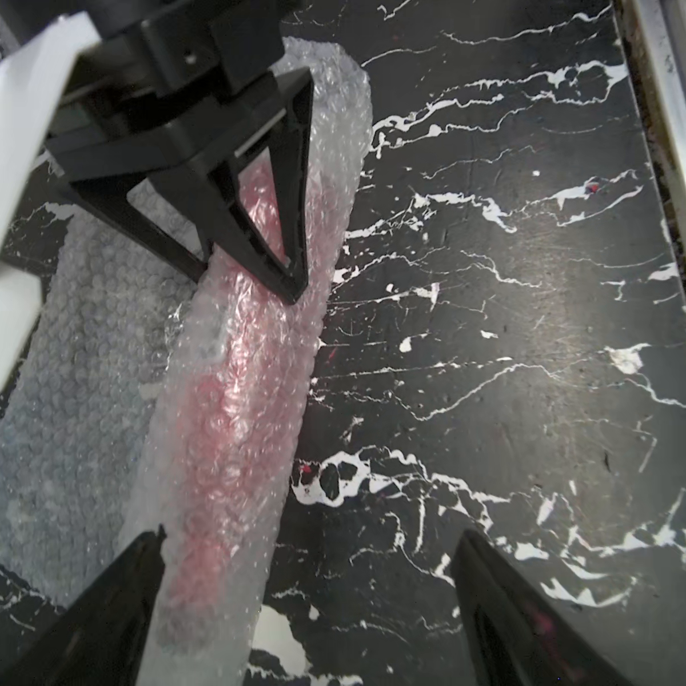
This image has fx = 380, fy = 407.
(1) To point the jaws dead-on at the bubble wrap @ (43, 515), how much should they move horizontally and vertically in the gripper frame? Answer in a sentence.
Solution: To center the bubble wrap @ (43, 515) on the tool axis, the gripper moves 166mm to the left and 114mm down.
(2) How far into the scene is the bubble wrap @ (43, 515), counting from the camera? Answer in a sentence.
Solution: The camera sees the bubble wrap @ (43, 515) at a depth of 239mm.
